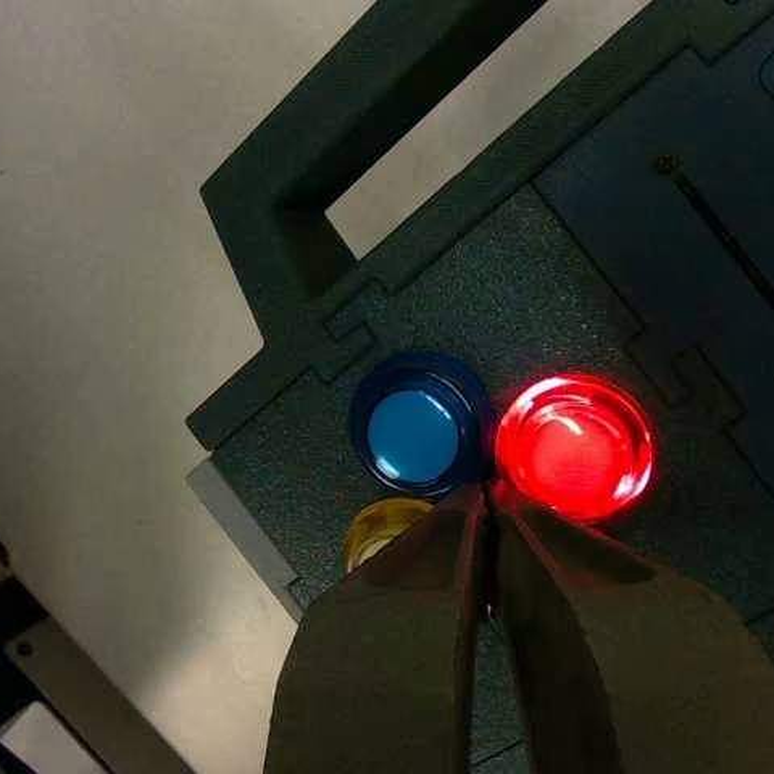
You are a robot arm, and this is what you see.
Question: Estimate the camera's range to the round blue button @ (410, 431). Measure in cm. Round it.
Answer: The camera is 14 cm from the round blue button @ (410, 431).

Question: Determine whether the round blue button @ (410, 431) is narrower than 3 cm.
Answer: Yes

